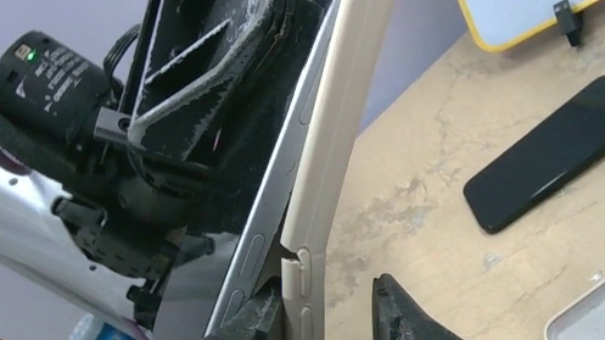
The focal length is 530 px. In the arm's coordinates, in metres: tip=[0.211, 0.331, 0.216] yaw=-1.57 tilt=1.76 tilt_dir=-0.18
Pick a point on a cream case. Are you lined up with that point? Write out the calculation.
Cream case: pixel (346, 112)
Where the gripper would land if lowered straight down: below the picture
Offset right in the picture: about 0.039 m
Offset up in the picture: about -0.004 m
Picture right, in the arm's axes = (cos(yaw), sin(yaw)) = (cos(-1.57), sin(-1.57)) = (0.001, -1.000)
Picture up, in the arm's axes = (-sin(yaw), cos(yaw)) = (1.000, 0.001)
Move = offset right * picture right + offset up * picture up = 0.039 * (0.001, -1.000) + (-0.004) * (1.000, 0.001) = (-0.004, -0.039) m
Target = tip + move = (0.211, 0.331) + (-0.004, -0.039) = (0.207, 0.292) m
Distance to move = sqrt((-0.004)^2 + (-0.039)^2) = 0.039 m
Lined up (within 0.02 m)? 0.039 >= 0.02, so no
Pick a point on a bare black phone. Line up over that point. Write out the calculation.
Bare black phone: pixel (559, 152)
Where the gripper would land if lowered straight down: below the picture
Offset right in the picture: about 0.064 m
Offset up in the picture: about 0.246 m
Picture right, in the arm's axes = (cos(yaw), sin(yaw)) = (cos(-1.57), sin(-1.57)) = (0.001, -1.000)
Picture up, in the arm's axes = (-sin(yaw), cos(yaw)) = (1.000, 0.001)
Move = offset right * picture right + offset up * picture up = 0.064 * (0.001, -1.000) + 0.246 * (1.000, 0.001) = (0.246, -0.064) m
Target = tip + move = (0.211, 0.331) + (0.246, -0.064) = (0.457, 0.267) m
Distance to move = sqrt(0.246^2 + (-0.064)^2) = 0.254 m
Lined up before the move (within 0.02 m)? 0.254 >= 0.02, so no
